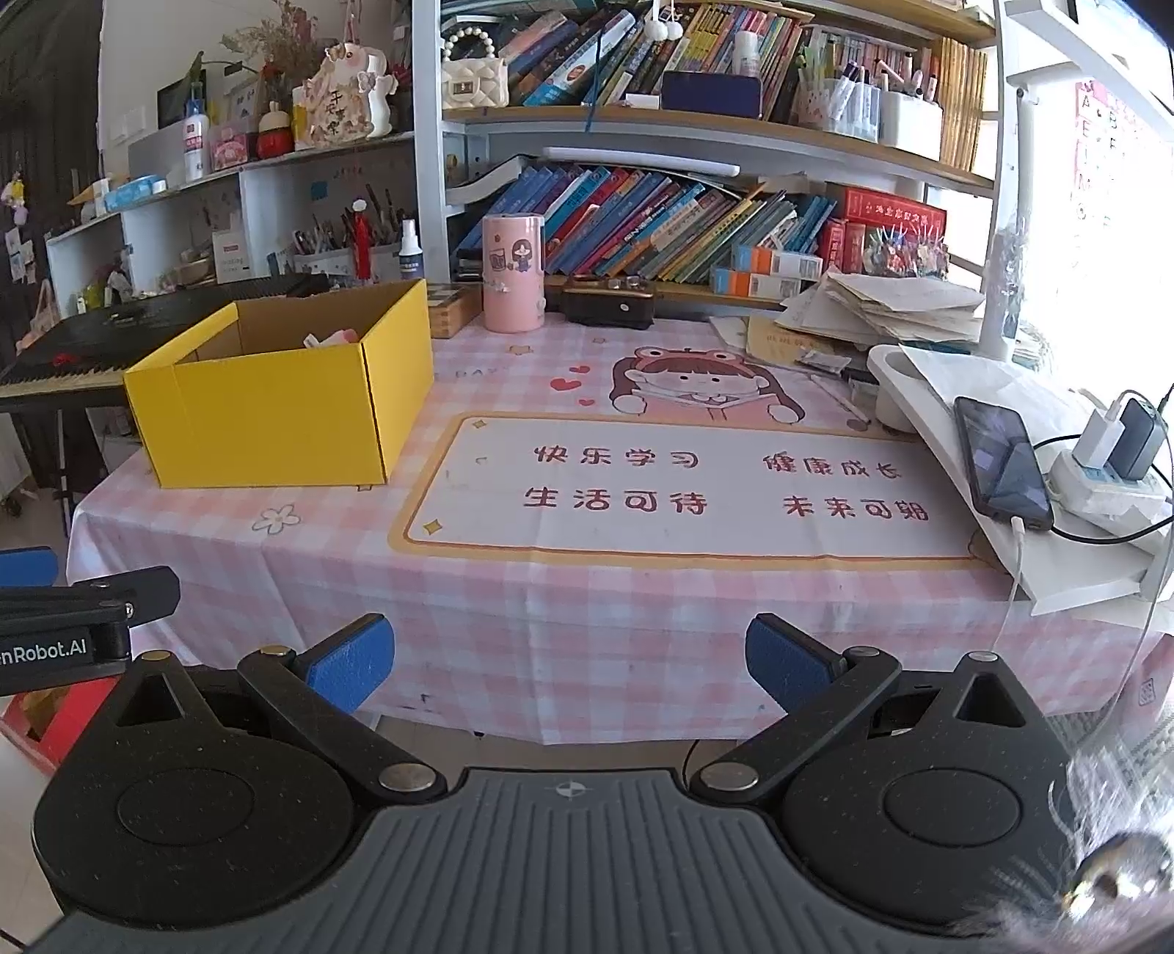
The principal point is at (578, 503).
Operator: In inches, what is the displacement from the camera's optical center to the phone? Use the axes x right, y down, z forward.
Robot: 14.1, -0.9, 13.6
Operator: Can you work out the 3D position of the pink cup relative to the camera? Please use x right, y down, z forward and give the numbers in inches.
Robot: -2.7, -11.1, 27.0
